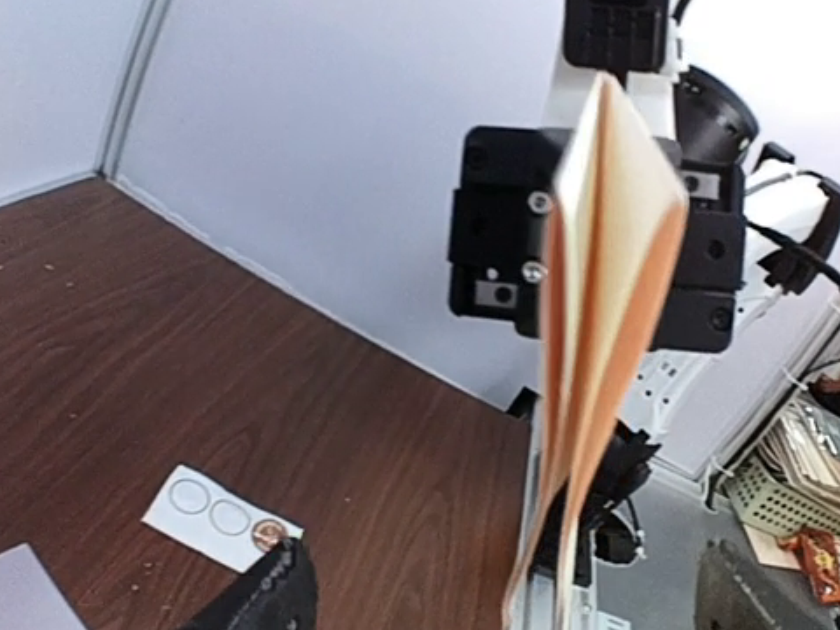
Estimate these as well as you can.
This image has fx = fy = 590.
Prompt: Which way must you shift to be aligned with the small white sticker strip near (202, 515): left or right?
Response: Left.

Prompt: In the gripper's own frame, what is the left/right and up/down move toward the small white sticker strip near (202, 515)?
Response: 0.232 metres to the left, 0.244 metres down.

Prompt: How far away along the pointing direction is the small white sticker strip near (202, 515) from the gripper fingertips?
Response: 0.210 metres.

